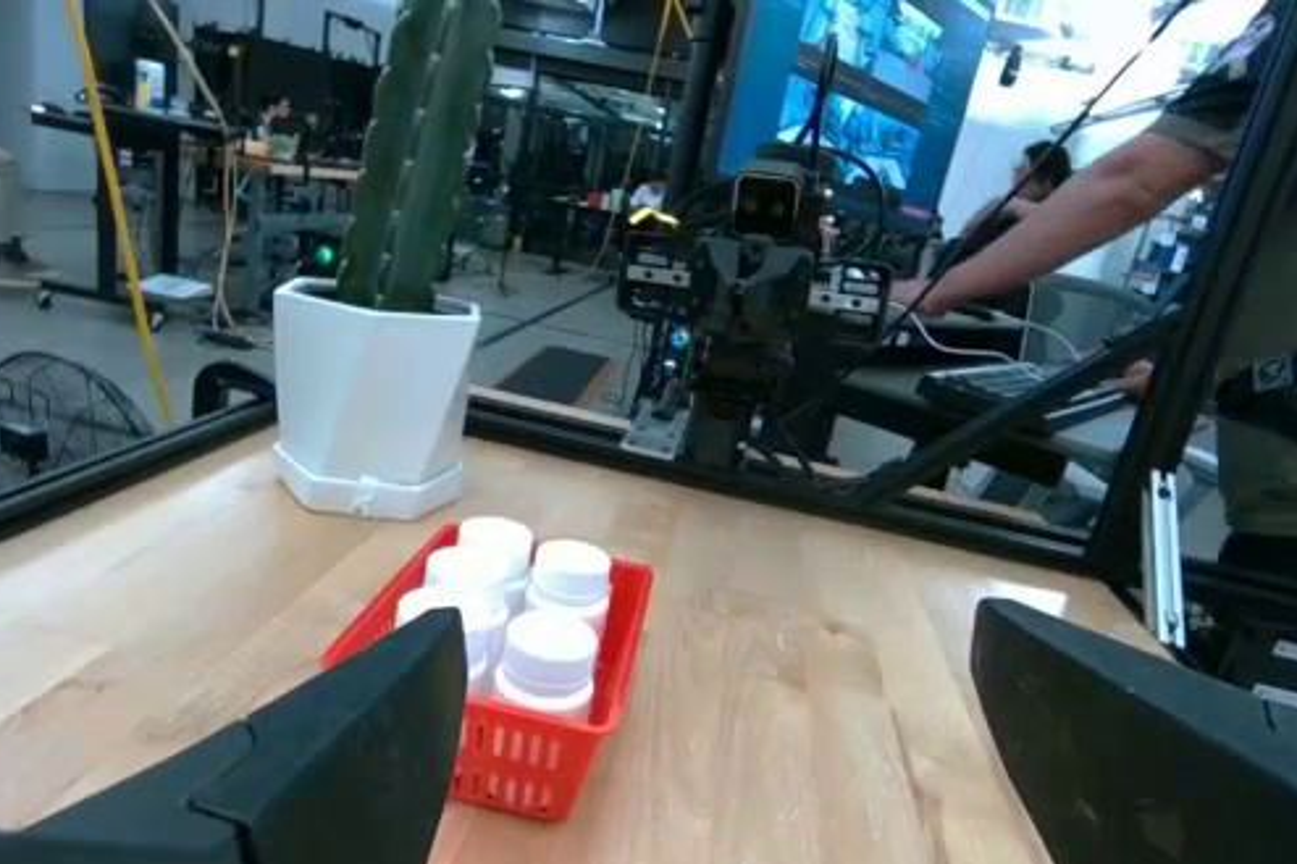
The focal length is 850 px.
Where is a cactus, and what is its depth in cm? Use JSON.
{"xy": [434, 77], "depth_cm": 51.6}
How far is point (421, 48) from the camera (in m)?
0.513
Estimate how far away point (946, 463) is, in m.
0.741
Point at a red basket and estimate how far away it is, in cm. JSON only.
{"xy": [529, 752], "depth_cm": 32.0}
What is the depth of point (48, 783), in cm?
30.6
